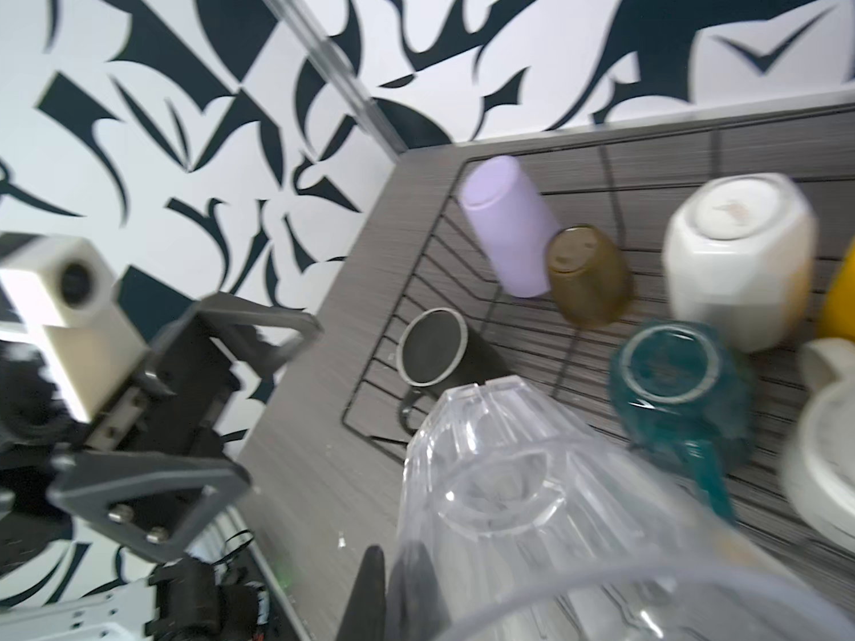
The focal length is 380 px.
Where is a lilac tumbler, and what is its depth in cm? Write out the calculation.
Position in the image: (513, 222)
Endpoints: (481, 244), (549, 209)
Size in pixels = √((549 - 481)² + (244 - 209)²) = 76 px
True size ≈ 7.4 cm
Depth = focal length × true size / size in pixels = 380 × 7.4 / 76 = 37.0 cm
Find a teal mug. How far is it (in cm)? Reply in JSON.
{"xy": [680, 386], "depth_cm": 21.8}
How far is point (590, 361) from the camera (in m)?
0.393
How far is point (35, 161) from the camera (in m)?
0.509
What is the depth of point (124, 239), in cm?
59.1
